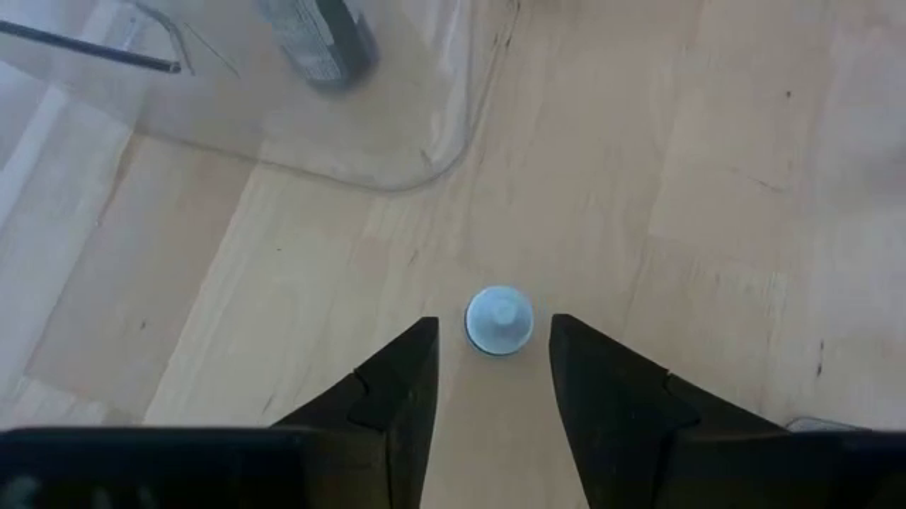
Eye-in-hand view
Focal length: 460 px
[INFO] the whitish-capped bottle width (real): 2.1 cm
